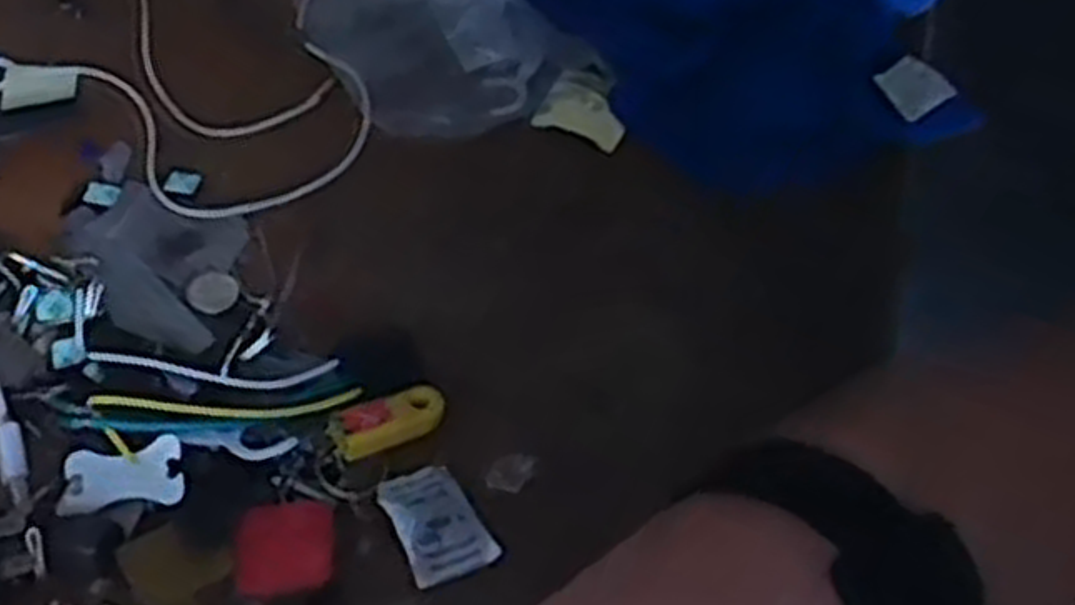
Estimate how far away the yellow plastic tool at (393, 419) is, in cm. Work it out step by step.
Opposite edges: (332, 442), (445, 403)
Physical size parallel to the image plane ≈ 4.1 cm
Apparent size = sqrt((445 - 332)^2 + (442 - 403)^2) = 120 px
Focal length ≈ 1260 px
Depth = focal length * physical size / apparent size = 1260 * 4.1 / 120 = 43.0 cm
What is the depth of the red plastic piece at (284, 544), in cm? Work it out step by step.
Opposite edges: (233, 550), (335, 550)
Physical size parallel to the image plane ≈ 3.2 cm
Apparent size = 335 - 233 = 102 px
Depth = focal length * physical size / apparent size = 1260 * 3.2 / 102 = 39.5 cm
